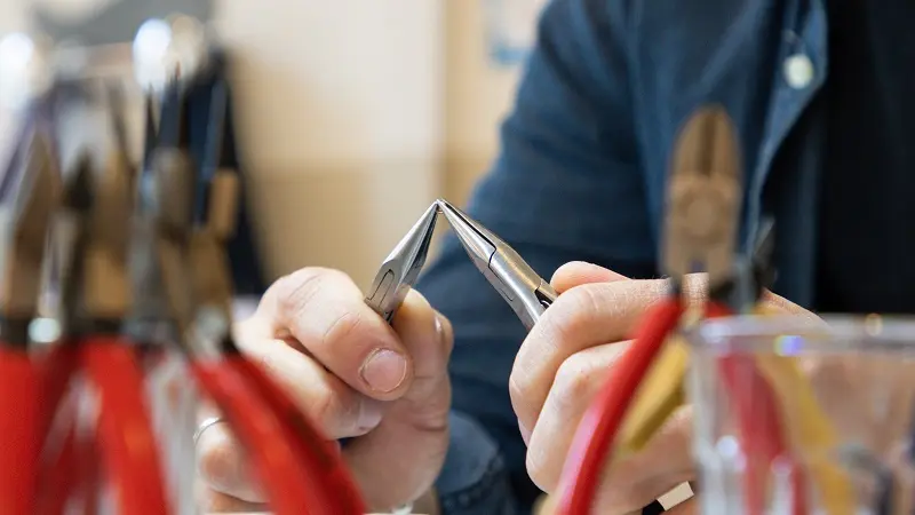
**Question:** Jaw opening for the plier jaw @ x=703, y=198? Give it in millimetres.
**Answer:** Close to 17 millimetres.

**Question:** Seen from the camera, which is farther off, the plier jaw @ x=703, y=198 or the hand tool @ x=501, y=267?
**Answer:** It would be the hand tool.

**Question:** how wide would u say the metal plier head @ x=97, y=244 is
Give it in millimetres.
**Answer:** Around 13 millimetres, I'd say.

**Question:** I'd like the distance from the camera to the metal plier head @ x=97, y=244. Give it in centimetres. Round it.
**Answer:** Estimated at 33 centimetres.

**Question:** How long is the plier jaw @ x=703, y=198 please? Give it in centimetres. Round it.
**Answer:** 4 centimetres, roughly.

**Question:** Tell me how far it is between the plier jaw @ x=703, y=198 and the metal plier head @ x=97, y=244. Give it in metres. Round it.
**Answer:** It comes to 0.14 metres.

